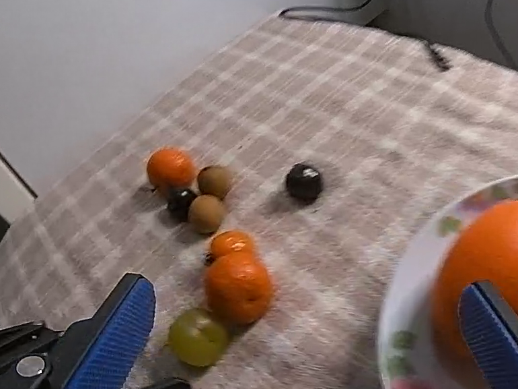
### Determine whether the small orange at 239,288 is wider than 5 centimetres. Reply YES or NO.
NO.

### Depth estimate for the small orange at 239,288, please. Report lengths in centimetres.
21.0

